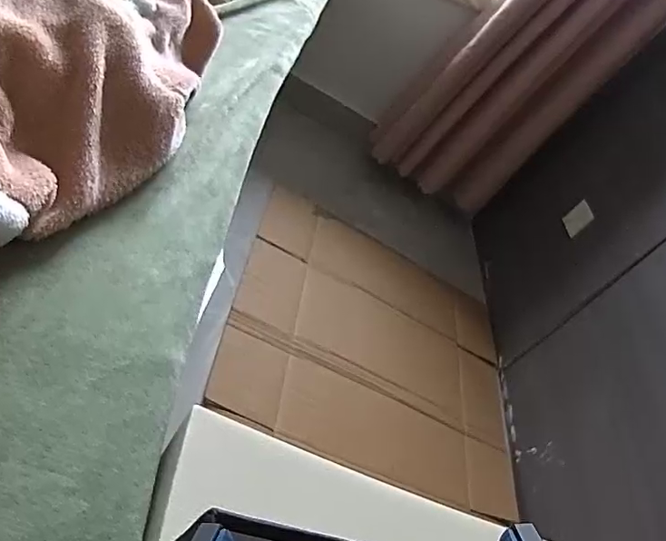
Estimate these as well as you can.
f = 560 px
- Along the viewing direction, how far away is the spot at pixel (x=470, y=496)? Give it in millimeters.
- 1004 millimeters
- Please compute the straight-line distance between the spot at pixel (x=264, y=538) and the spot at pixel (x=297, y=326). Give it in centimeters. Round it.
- 87 centimeters
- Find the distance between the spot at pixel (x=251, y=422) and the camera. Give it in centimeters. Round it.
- 86 centimeters
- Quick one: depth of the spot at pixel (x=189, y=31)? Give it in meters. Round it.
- 0.51 meters
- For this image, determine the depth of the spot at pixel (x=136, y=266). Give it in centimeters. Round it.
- 34 centimeters
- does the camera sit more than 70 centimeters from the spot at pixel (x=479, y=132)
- yes
